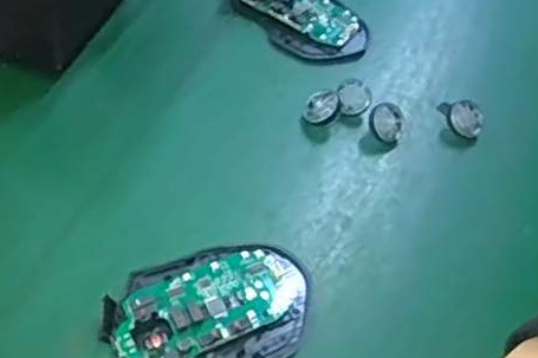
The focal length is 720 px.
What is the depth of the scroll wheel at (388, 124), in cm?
48.3
